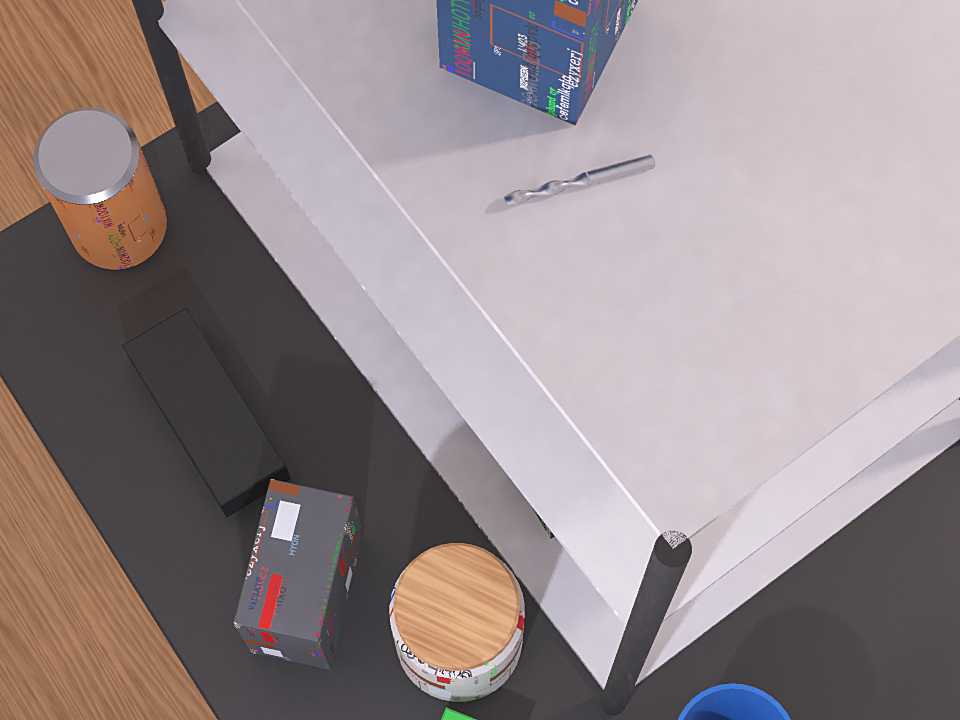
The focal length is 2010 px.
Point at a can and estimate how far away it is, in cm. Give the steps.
Location: (101, 187)
Edge pixels: (56, 211), (147, 166)
Size in pixels = √((147 − 56)² + (211 − 166)²) = 102 px
Actual size ≈ 6.4 cm
Depth = focal length × actual size ÷ size in pixels = 2010 × 6.4 ÷ 102 = 126.1 cm
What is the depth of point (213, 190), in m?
1.375
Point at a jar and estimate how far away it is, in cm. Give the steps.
Location: (457, 621)
Edge pixels: (390, 622), (523, 622)
Size in pixels = 523 − 390 = 133 px
Actual size ≈ 7.7 cm
Depth = focal length × actual size ÷ size in pixels = 2010 × 7.7 ÷ 133 = 116.4 cm
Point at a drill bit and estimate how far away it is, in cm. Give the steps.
Location: (584, 179)
Edge pixels: (505, 201), (654, 160)
Size in pixels = √((654 − 505)² + (201 − 160)²) = 155 px
Actual size ≈ 6.9 cm
Depth = focal length × actual size ÷ size in pixels = 2010 × 6.9 ÷ 155 = 89.5 cm
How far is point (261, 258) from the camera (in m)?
1.360
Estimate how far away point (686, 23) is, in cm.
93.4
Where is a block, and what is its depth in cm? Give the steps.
Location: (206, 411)
Edge pixels: (174, 431), (238, 392)
Size in pixels = √((238 − 174)² + (431 − 392)²) = 75 px
Actual size ≈ 4.8 cm
Depth = focal length × actual size ÷ size in pixels = 2010 × 4.8 ÷ 75 = 128.6 cm
